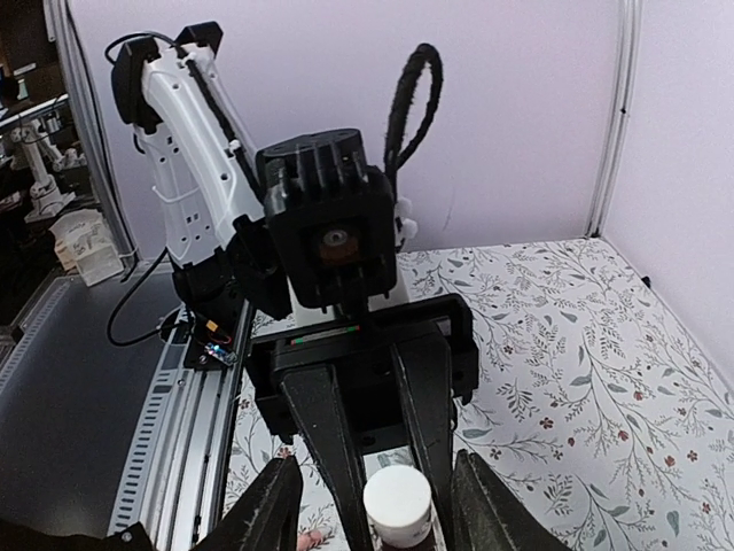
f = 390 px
Prompt: Let me know the depth of the spot at pixel (660,385). Give it in cm. Number only.
Response: 43.1

Prompt: Which lies at the greater depth: the spot at pixel (91,206) or the spot at pixel (664,254)?
Response: spot at pixel (91,206)

Prompt: What's the range from the camera to the spot at pixel (151,103)? Give it in cm. Number only.
Response: 28.6

Prompt: Depth estimate for the spot at pixel (512,77), please. Give it in cm. Number only.
Response: 60.7

Prompt: From the camera's point of view, which is nearer: the spot at pixel (37,217) or the spot at pixel (341,336)?
Response: spot at pixel (341,336)

Prompt: Straight-line distance, the spot at pixel (151,103) to the spot at pixel (37,217)? Give it in cm. Number only.
Response: 113.0

